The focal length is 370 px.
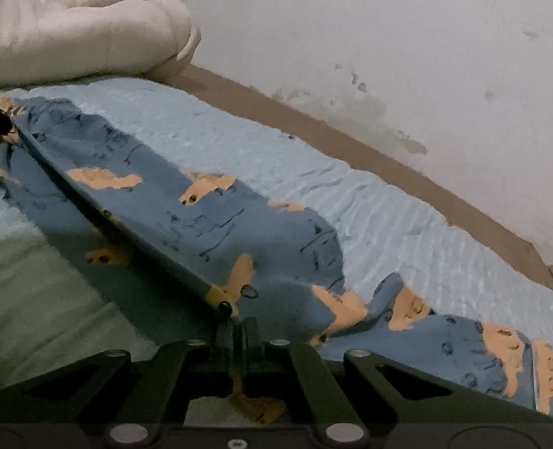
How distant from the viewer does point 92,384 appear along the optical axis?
0.066 metres

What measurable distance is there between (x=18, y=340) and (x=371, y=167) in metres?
1.028

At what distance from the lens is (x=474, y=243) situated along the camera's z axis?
55.2cm

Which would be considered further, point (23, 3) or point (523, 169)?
point (523, 169)

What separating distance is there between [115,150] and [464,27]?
4.519ft

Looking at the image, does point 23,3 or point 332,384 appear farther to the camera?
point 23,3

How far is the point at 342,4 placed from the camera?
1.304 metres

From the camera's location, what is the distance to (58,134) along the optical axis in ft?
1.013

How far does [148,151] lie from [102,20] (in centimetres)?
47.2

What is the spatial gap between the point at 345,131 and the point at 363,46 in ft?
1.187

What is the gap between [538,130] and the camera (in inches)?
43.77

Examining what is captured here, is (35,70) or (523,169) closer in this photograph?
(35,70)

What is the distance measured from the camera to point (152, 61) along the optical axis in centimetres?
84.0

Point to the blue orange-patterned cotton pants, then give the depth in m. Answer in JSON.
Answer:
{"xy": [193, 214], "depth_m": 0.283}

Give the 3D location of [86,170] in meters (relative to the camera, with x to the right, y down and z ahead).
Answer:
(-0.160, -0.047, 0.283)

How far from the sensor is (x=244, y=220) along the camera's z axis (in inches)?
10.87

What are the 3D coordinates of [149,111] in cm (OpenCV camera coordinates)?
(-20.8, -19.1, 57.2)

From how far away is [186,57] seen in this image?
0.950 m
